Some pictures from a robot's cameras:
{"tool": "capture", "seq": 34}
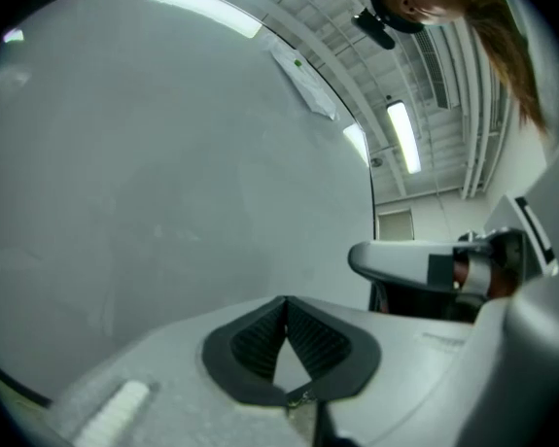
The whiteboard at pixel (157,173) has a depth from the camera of 9.2cm.
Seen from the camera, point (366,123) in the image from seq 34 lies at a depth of 138.9cm.
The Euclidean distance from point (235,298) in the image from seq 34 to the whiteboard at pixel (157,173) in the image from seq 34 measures 12.7cm.
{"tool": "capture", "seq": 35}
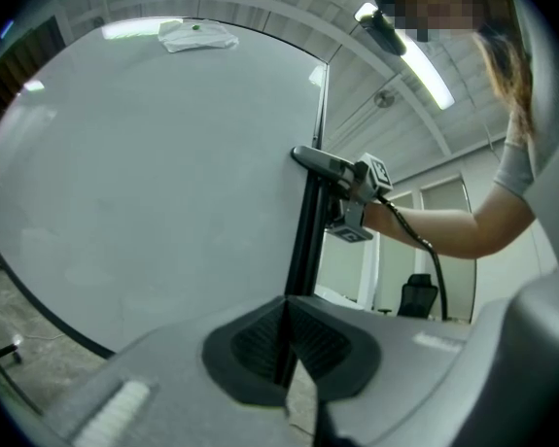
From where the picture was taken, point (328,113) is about 145.7cm away.
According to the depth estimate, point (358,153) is 192.5cm from the camera.
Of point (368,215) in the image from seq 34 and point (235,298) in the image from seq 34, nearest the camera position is point (235,298) in the image from seq 34.
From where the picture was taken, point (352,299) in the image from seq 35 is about 225.7cm away.
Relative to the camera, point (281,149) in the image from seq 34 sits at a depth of 18.6cm.
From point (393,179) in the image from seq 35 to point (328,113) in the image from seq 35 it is 149.8cm.
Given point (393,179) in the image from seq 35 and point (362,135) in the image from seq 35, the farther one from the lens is point (393,179) in the image from seq 35.
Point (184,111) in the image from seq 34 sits 10.7cm from the camera.
